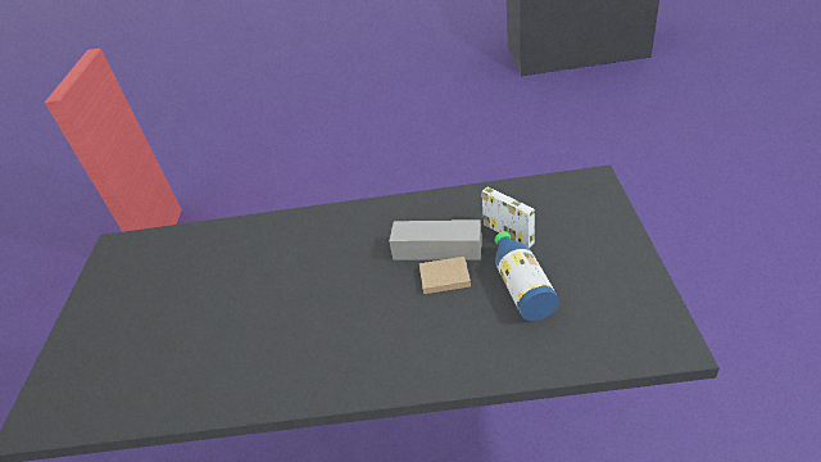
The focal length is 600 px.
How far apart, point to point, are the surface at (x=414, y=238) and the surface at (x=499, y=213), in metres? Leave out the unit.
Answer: 0.176
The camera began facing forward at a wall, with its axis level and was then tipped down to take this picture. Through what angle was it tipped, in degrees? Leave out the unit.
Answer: 41
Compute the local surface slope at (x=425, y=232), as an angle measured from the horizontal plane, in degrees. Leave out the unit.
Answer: 0
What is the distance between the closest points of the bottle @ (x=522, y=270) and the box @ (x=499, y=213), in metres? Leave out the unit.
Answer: 0.023
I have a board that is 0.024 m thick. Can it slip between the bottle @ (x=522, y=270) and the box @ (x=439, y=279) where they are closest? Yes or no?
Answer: yes
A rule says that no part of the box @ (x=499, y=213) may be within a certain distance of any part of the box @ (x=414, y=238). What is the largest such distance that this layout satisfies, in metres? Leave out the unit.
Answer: 0.037
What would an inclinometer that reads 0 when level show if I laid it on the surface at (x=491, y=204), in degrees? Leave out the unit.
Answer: 89
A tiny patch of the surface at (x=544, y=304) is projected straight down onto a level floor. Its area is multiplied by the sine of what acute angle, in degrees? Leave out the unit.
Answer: 0
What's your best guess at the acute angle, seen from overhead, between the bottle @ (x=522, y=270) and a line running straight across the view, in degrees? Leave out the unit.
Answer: 76
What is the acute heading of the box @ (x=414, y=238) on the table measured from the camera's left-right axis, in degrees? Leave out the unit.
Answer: 7
